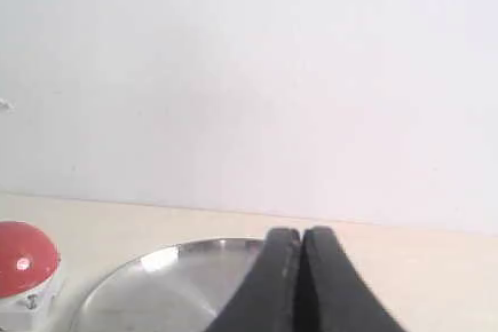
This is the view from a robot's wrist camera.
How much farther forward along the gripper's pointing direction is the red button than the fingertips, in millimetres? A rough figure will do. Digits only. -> 277
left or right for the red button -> left
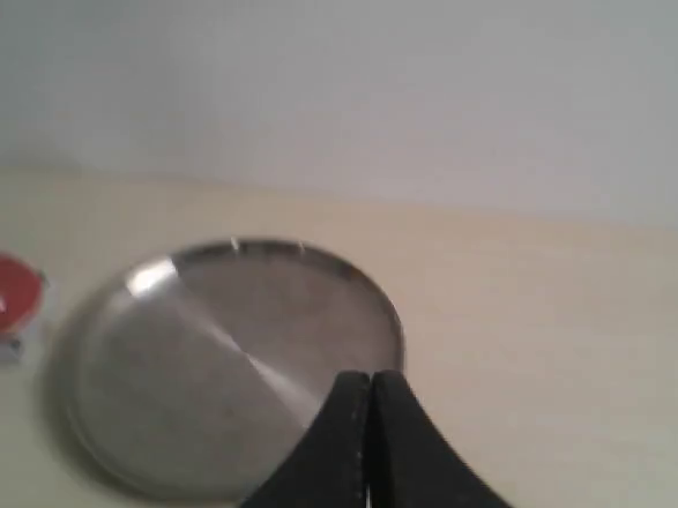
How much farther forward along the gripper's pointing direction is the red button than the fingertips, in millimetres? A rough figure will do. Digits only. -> 307
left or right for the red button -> left
